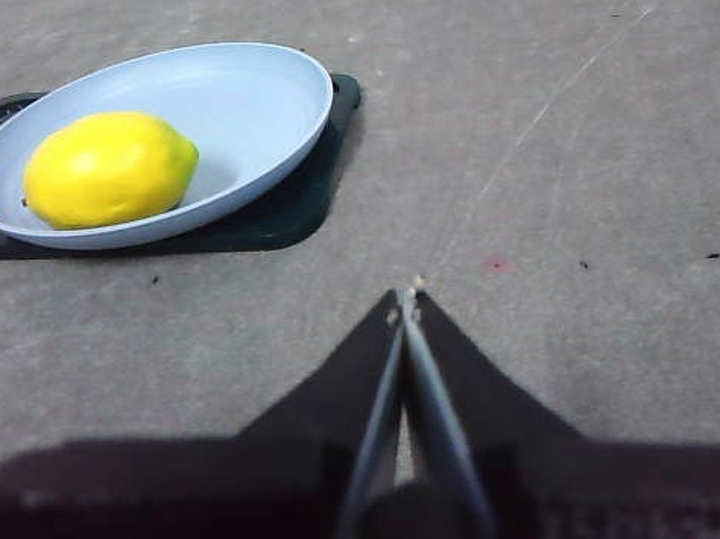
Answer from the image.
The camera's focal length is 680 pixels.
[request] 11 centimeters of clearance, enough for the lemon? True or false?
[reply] true
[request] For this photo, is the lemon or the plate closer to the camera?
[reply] lemon
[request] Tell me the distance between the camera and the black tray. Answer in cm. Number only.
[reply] 34.5
